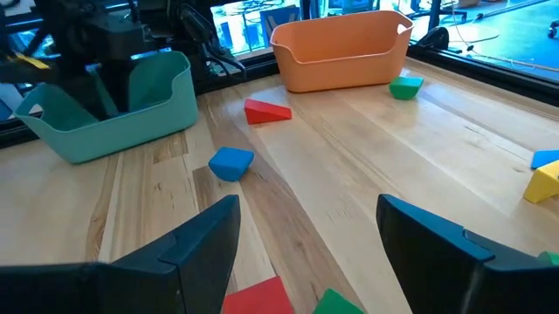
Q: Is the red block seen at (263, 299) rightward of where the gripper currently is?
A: nope
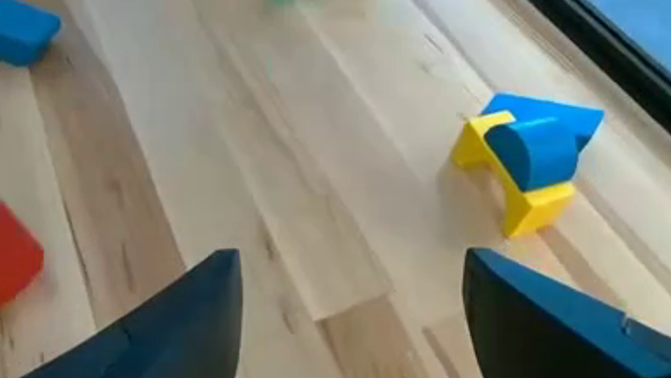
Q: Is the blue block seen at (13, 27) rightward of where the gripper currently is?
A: nope
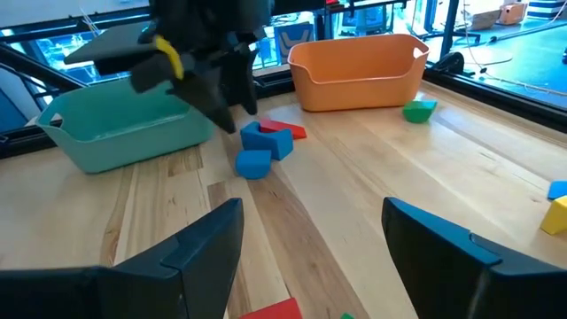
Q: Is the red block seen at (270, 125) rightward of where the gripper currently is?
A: nope
